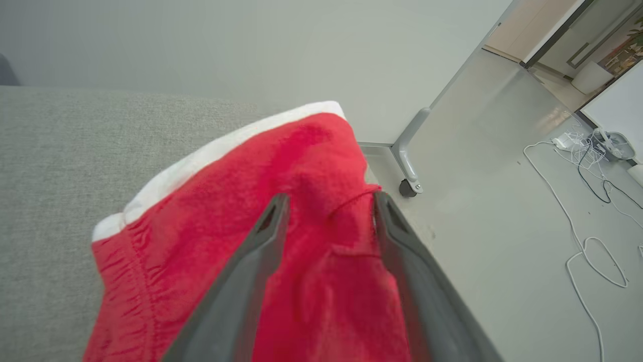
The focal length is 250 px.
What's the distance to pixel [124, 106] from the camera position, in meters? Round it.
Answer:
approximately 0.24 meters
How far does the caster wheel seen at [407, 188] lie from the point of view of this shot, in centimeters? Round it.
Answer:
approximately 82 centimeters
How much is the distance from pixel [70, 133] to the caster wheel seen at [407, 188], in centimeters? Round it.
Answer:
approximately 80 centimeters
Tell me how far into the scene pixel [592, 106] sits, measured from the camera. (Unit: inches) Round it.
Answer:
approximately 90 inches
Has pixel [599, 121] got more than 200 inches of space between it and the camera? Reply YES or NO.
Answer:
NO
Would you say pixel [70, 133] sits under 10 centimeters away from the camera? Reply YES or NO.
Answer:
NO
